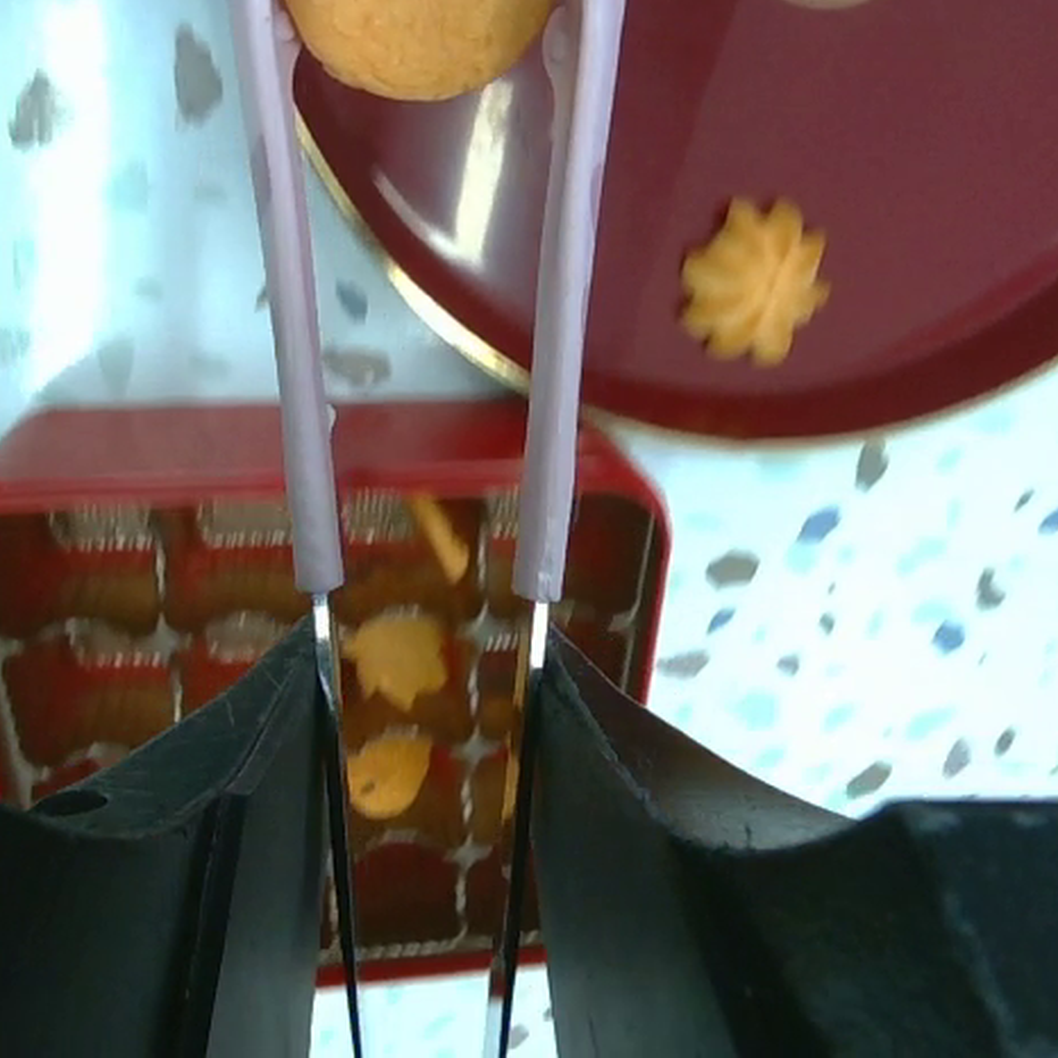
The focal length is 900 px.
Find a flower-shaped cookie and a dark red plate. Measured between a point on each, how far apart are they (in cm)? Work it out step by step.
Flower-shaped cookie: pixel (754, 291), depth ≈ 24.8 cm
Dark red plate: pixel (952, 121), depth ≈ 24.4 cm
Offset across the image ≈ 7.1 cm
Depth offset = 24.8 − 24.4 = 0.4 cm
Total distance = √(offset across the image² + depth offset²) = √(7.1² + 0.4²) = 7.1 cm
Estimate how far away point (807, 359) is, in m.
0.270
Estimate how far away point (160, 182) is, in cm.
22.9
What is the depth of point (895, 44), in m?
0.233
